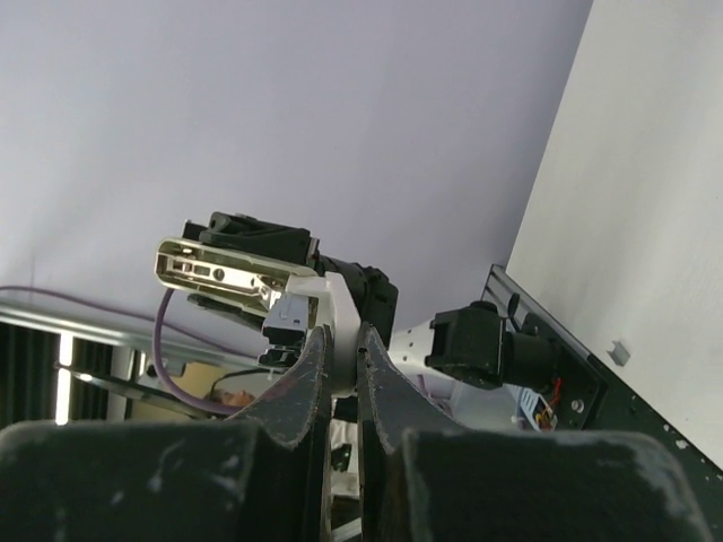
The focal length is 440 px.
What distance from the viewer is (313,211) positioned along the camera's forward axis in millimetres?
794

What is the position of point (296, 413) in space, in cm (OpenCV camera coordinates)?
(-1.1, 2.5, 7.8)

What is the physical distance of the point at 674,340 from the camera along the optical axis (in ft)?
1.190

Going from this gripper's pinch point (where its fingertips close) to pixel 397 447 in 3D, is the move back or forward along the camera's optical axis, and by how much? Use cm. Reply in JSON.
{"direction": "back", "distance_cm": 11.6}

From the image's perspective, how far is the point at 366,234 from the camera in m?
0.806

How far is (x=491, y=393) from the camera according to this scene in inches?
27.47

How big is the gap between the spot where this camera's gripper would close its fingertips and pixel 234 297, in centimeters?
11.2

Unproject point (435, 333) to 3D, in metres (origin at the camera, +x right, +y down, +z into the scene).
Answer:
(0.087, 0.069, 0.522)

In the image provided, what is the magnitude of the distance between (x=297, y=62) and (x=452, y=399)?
66.9 cm

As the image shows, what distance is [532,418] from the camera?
56.0 centimetres

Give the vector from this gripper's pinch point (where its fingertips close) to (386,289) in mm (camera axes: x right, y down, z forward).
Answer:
(30, -5, 315)

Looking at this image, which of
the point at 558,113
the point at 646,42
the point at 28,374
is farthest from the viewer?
the point at 28,374

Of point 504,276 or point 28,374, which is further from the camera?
point 28,374

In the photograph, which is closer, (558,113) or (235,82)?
(558,113)

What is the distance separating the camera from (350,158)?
76.7 cm

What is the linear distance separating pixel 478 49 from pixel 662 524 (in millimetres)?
804

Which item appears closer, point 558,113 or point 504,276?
point 558,113

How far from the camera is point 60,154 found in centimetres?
76.1

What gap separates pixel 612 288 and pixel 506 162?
374 mm

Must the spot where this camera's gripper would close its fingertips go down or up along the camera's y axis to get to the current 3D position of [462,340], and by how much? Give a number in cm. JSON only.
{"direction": "down", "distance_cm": 5.2}

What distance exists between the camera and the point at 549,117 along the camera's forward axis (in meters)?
0.745

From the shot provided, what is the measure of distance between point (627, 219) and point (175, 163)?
0.690 m

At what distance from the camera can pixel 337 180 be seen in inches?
30.60

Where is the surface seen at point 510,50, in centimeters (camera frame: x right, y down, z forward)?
(24.3, -36.7, 71.6)

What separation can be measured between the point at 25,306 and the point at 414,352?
772 millimetres

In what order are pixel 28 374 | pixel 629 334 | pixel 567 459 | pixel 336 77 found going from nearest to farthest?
pixel 567 459 → pixel 629 334 → pixel 336 77 → pixel 28 374

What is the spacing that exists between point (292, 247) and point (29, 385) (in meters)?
2.866
